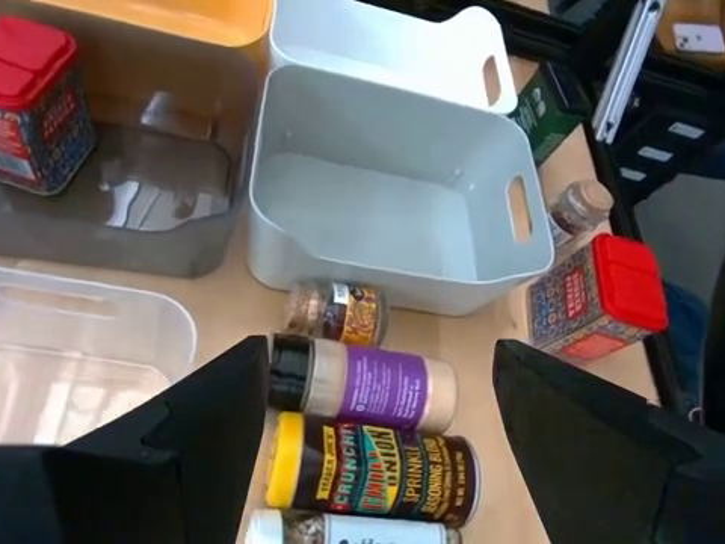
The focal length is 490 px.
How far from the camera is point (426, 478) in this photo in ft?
0.826

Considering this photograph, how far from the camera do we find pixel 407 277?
0.987ft

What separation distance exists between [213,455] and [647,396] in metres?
0.401

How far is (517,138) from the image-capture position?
0.366 m

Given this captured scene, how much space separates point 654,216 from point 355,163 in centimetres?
153.9

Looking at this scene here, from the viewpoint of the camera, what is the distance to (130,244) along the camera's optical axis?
0.269 metres

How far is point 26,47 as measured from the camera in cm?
25.7

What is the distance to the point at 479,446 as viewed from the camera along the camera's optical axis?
1.057 ft

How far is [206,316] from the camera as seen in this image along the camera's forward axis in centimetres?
30.5

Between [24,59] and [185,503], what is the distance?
0.954 feet

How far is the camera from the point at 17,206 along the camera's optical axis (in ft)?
0.970

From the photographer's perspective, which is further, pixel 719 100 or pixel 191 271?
pixel 719 100

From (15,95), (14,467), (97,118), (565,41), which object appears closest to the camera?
(14,467)

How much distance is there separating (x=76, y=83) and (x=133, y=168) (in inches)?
2.59

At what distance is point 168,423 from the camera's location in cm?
6.5

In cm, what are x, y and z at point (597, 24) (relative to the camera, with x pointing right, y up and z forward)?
(25.7, 27.2, 55.9)

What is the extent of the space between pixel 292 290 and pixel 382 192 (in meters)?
0.134

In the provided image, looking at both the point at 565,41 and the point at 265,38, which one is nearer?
the point at 265,38

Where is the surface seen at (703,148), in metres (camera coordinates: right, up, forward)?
(0.445, 0.161, 0.675)

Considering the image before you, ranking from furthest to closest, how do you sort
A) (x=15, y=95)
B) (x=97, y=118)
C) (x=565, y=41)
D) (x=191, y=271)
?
(x=565, y=41), (x=97, y=118), (x=191, y=271), (x=15, y=95)

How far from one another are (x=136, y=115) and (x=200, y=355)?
0.191 metres

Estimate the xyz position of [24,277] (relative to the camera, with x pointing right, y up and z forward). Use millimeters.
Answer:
(-153, -2, 209)

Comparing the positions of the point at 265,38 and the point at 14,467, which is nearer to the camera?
the point at 14,467
